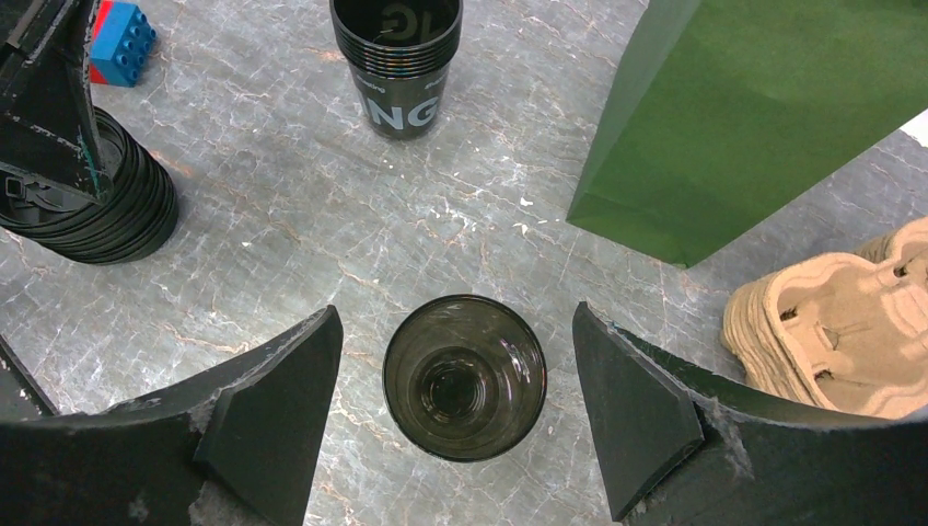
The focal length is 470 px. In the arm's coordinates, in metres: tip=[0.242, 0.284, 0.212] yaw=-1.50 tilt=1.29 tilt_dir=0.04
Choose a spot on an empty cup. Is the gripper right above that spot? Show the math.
Empty cup: at (464, 376)
Where the gripper would land: (431, 400)
Gap right in the image ≈ 0.023 m
Gap up in the image ≈ 0.016 m
Image right, in the arm's axes = (cos(yaw), sin(yaw)) = (cos(-1.50), sin(-1.50)) = (0.071, -0.997)
Image up, in the arm's axes = (-sin(yaw), cos(yaw)) = (0.997, 0.071)
Move = gap right · image right + gap up · image up = 0.023 · (0.071, -0.997) + 0.016 · (0.997, 0.071) = (0.018, -0.022) m
New position = tip + move = (0.242, 0.284) + (0.018, -0.022) = (0.260, 0.262) m
Distance to move = √(0.018² + (-0.022)²) = 0.028 m
Lined up (within 0.02 m)? 0.028 ≥ 0.02, so no
